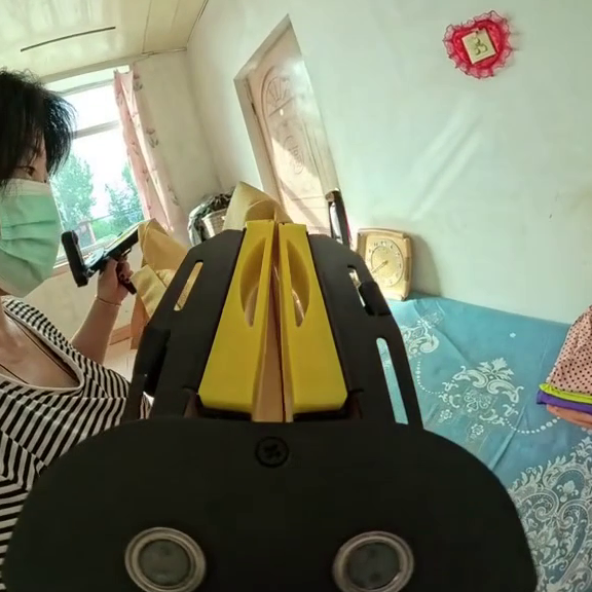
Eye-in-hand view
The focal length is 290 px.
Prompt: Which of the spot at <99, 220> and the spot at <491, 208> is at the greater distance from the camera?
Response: The spot at <99, 220>

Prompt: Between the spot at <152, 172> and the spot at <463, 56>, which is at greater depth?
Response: The spot at <152, 172>

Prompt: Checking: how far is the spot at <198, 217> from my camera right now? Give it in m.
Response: 2.33 m

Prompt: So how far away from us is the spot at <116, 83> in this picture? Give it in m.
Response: 1.93 m

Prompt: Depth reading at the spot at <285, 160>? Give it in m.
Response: 1.97 m

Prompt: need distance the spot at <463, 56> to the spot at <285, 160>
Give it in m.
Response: 1.49 m

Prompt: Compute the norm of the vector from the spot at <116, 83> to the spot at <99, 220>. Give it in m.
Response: 1.43 m

